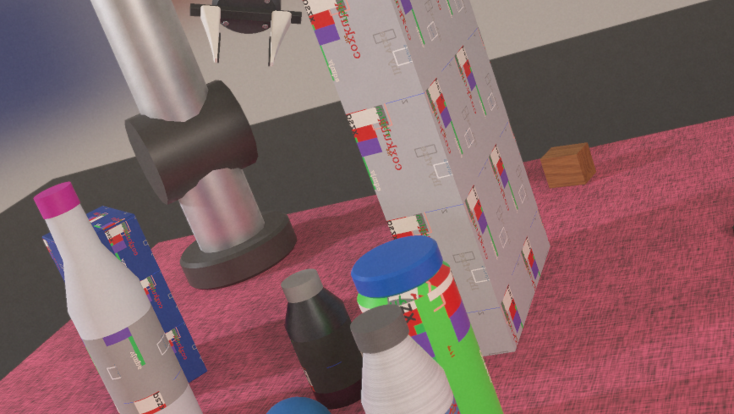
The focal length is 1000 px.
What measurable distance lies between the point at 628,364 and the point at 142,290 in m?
0.377

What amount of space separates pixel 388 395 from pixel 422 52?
0.275 metres

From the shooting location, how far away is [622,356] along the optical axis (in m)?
0.704

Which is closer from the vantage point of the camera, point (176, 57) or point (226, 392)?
point (226, 392)

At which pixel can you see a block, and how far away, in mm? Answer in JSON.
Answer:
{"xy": [568, 165], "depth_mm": 1030}

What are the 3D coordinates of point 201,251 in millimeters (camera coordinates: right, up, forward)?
(-193, -52, 1168)

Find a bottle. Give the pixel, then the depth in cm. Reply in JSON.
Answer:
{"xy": [323, 339], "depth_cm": 76.1}

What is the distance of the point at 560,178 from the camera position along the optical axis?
1043mm

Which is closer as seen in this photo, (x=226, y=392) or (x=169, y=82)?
(x=226, y=392)

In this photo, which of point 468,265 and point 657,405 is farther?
point 468,265

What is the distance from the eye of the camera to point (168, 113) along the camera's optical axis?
109.1 cm

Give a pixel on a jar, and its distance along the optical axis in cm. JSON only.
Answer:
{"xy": [429, 316], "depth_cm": 60.6}

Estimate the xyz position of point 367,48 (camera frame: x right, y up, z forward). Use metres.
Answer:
(0.000, 0.110, 0.697)

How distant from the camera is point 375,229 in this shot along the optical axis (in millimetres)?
1130

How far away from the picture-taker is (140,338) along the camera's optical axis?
30.82 inches

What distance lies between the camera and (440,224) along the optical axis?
73.7 centimetres

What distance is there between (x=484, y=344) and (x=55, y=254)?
0.410 metres

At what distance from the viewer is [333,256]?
3.611 ft

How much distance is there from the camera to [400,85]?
2.299ft

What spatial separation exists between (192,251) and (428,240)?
610mm
